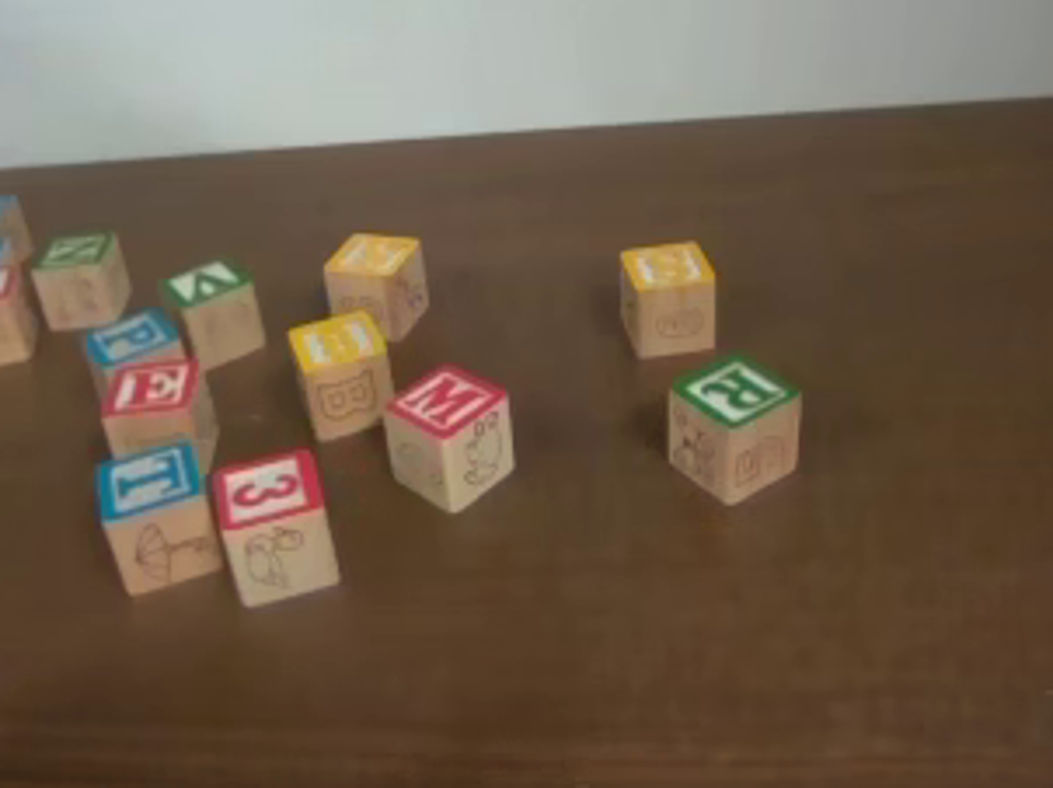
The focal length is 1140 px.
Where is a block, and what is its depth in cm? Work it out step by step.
Position in the image: (737, 406)
Edges: (733, 357), (733, 503)
Size in pixels = 503 - 357 = 146 px
True size ≈ 4.6 cm
Distance = focal length × true size / size in pixels = 1140 × 4.6 / 146 = 35.9 cm
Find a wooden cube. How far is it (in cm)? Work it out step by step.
Position in the image: (155, 514)
Edges: (142, 456), (173, 581)
Size in pixels = √((173 - 142)² + (581 - 456)²) = 129 px
True size ≈ 3.9 cm
Distance = focal length × true size / size in pixels = 1140 × 3.9 / 129 = 34.5 cm
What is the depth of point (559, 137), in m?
0.616
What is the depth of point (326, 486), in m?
0.380
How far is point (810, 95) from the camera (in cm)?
61.0
